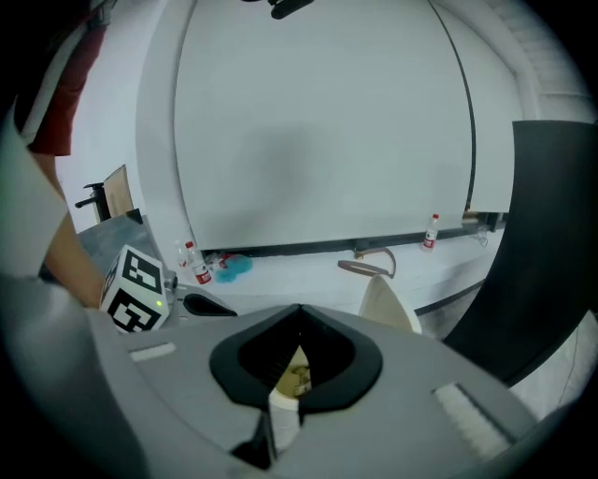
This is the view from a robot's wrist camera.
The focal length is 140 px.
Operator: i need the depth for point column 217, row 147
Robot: Approximately 49.4 centimetres.
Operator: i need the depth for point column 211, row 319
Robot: Approximately 17.3 centimetres.
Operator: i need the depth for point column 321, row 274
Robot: Approximately 63.2 centimetres.
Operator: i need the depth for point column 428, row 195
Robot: Approximately 59.3 centimetres.
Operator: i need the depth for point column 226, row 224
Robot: Approximately 62.5 centimetres.
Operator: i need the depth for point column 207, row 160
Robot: Approximately 51.3 centimetres.
